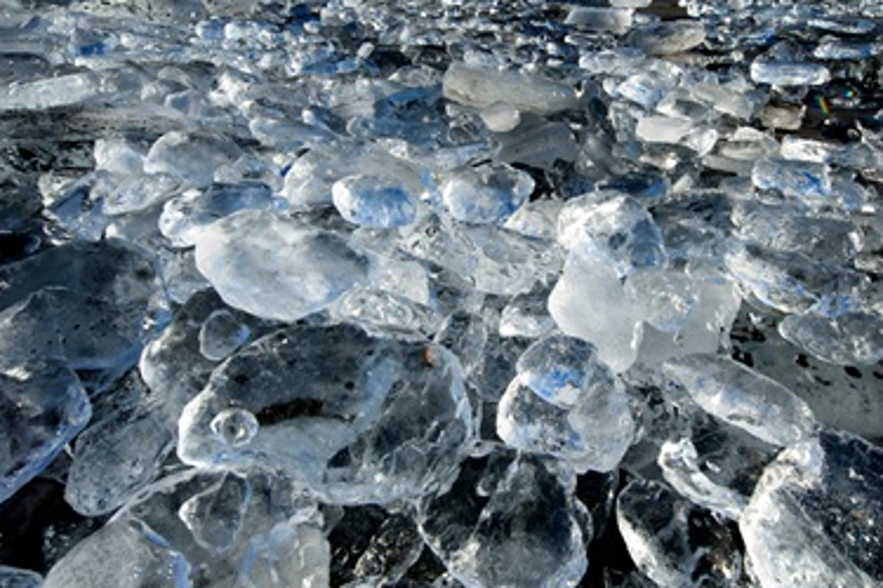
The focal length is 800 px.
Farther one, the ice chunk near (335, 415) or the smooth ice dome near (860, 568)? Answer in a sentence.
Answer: That's the ice chunk.
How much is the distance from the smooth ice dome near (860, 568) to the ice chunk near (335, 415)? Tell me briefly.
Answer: 35.1 centimeters
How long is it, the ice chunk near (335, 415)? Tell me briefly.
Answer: Looks like 20.1 centimeters.
